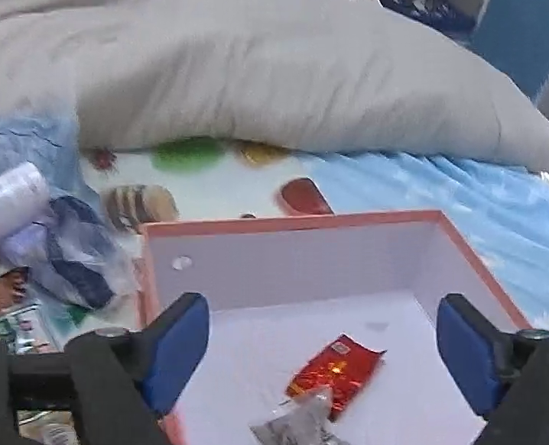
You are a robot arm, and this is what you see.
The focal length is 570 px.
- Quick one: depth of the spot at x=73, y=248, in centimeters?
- 54.5 cm
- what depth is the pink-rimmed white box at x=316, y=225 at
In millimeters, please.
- 544 mm
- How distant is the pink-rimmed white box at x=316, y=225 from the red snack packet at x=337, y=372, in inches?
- 5.5 in
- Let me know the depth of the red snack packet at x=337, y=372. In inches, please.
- 20.7 in
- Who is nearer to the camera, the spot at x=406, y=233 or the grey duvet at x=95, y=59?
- the spot at x=406, y=233
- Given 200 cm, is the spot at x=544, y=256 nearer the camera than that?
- yes
